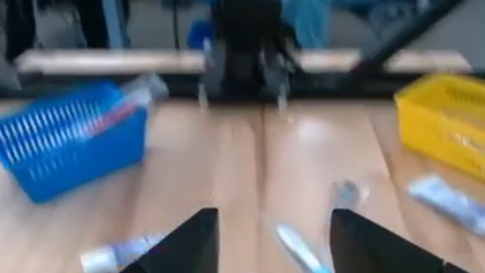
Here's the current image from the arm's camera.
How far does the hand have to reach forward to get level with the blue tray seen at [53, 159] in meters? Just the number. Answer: 0.296
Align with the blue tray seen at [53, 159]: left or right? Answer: left
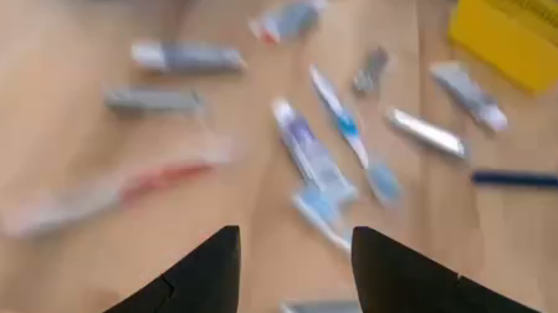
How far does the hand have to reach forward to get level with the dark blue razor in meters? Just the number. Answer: 0.246
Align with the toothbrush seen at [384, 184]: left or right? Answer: right
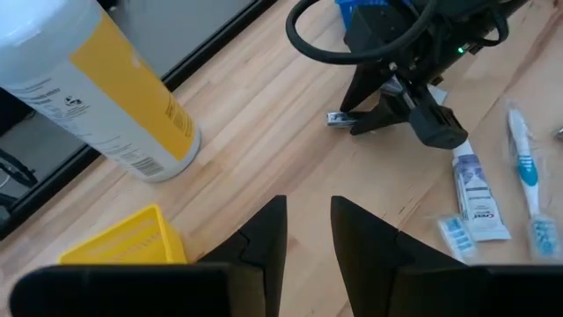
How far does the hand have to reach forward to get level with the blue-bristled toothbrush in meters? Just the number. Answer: 0.110
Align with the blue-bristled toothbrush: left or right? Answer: right
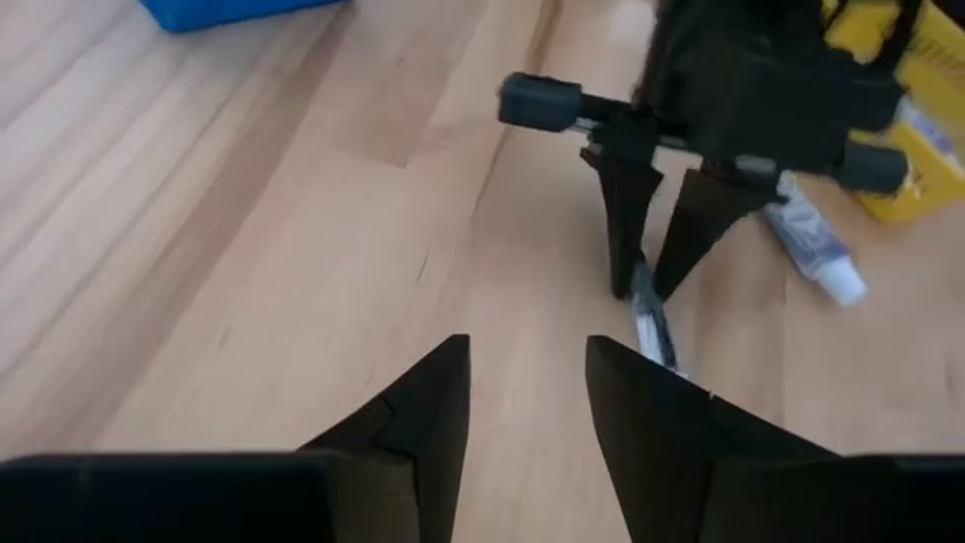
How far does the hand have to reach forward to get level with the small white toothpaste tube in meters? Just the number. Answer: 0.166
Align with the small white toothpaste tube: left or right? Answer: right
